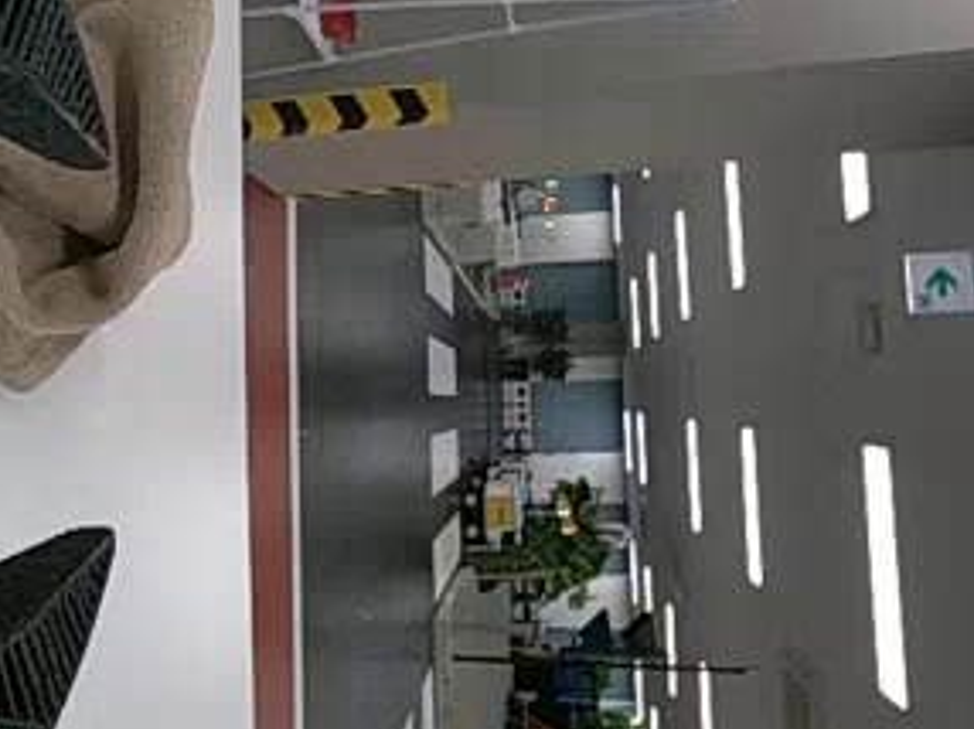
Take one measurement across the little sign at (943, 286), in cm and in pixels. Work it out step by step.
Real size ~ 23.2 cm
Endpoints: (943, 253), (943, 315)
Size in the image = 315 - 253 = 62 px
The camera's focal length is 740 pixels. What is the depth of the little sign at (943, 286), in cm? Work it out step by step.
Distance from the camera = focal length * real size / size in the image = 740 * 23.2 / 62 = 276.9 cm
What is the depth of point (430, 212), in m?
7.026
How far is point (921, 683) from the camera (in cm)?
336.7
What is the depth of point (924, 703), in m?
3.351
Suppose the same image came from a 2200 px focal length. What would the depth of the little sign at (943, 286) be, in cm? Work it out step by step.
Distance from the camera = focal length * real size / size in the image = 2200 * 23.2 / 62 = 823.2 cm
